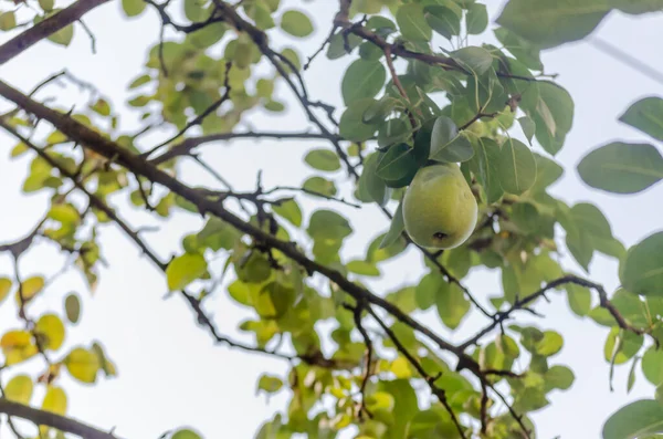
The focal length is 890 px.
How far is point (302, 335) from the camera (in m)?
1.17
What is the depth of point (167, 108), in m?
1.34
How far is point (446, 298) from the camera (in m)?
1.16
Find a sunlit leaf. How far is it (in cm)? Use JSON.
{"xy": [185, 270], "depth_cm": 108.7}
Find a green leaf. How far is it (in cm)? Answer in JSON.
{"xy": [550, 115], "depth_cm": 84.5}
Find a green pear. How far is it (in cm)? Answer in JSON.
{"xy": [440, 207], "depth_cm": 74.8}
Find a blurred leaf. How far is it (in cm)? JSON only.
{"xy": [516, 167], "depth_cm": 77.9}
